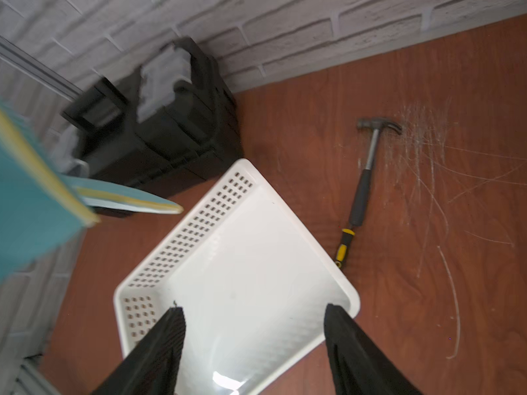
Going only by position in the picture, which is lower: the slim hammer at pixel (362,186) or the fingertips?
the fingertips
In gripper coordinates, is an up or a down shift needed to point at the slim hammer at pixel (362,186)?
down
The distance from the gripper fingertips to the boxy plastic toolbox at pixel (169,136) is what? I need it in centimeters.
about 32.5 cm
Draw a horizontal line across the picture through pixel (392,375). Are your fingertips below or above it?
above
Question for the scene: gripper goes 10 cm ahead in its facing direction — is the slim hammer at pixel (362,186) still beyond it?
yep
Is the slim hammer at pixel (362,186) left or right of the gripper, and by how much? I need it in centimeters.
right: 15.6 cm
